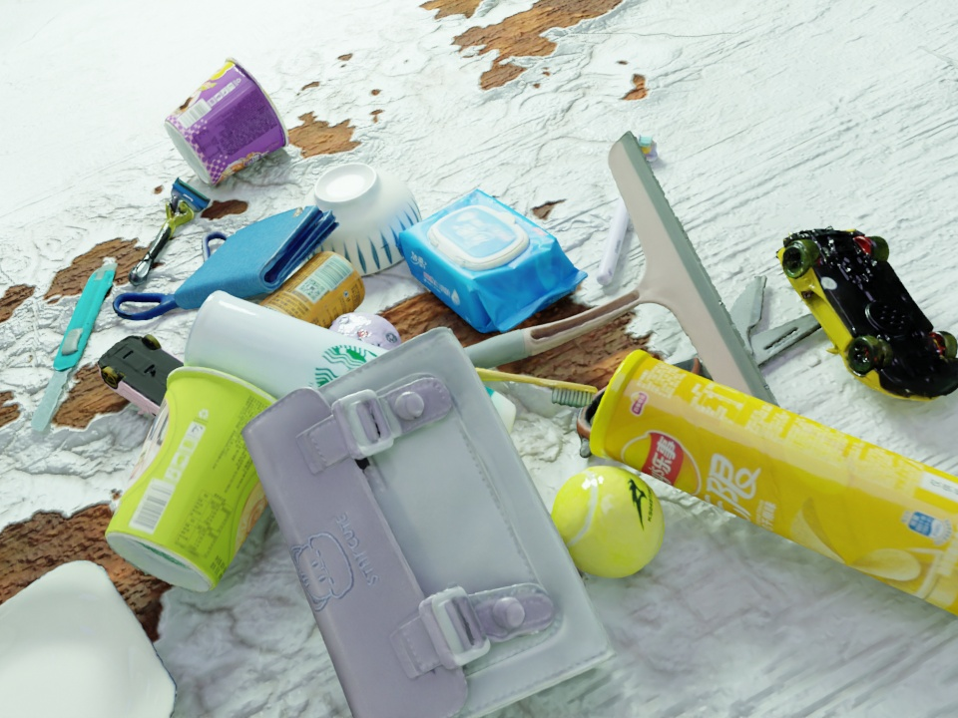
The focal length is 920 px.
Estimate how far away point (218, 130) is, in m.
0.93
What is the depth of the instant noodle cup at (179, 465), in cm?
62.2
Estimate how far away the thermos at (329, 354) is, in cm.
62.7
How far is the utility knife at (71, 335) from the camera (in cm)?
84.2
